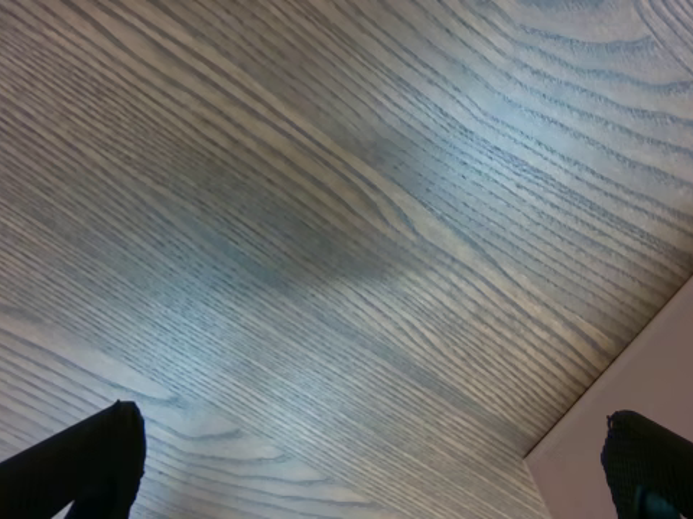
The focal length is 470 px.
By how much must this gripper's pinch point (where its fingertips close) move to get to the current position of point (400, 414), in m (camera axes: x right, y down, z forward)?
(0.025, 0.054, 0.169)

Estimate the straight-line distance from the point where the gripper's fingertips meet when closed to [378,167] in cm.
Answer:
14.7

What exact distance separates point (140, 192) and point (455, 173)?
148mm

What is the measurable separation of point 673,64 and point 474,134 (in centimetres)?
9.6

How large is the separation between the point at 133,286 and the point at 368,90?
150mm

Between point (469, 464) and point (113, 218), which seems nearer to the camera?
point (113, 218)

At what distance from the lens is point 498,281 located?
23.7 centimetres

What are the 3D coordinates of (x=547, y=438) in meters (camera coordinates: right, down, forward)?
(0.117, 0.105, 0.264)

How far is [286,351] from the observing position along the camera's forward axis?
0.252 meters

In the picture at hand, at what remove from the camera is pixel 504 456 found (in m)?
0.273

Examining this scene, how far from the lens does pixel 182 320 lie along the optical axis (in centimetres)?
24.7

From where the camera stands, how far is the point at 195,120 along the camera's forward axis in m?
0.215

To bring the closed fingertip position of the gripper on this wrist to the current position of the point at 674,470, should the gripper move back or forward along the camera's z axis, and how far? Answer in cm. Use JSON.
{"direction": "back", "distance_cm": 2.5}

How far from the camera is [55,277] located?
0.789 ft

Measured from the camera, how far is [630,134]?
0.213 m

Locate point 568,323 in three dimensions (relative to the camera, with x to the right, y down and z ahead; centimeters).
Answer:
(12.0, 3.5, 24.4)

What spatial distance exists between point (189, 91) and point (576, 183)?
0.607ft

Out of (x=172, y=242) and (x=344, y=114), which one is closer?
(x=344, y=114)

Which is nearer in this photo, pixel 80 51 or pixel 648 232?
pixel 80 51

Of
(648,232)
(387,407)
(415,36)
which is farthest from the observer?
(387,407)

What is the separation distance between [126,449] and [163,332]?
0.166 meters

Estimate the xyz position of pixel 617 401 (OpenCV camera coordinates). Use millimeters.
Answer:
(140, 74, 232)

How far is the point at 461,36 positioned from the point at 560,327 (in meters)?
0.156

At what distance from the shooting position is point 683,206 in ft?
0.732

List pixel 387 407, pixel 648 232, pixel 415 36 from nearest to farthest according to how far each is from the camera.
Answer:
pixel 415 36 → pixel 648 232 → pixel 387 407

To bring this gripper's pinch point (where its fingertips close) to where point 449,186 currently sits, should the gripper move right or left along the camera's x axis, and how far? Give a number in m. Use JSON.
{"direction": "right", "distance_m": 0.044}

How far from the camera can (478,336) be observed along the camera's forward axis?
0.248 meters
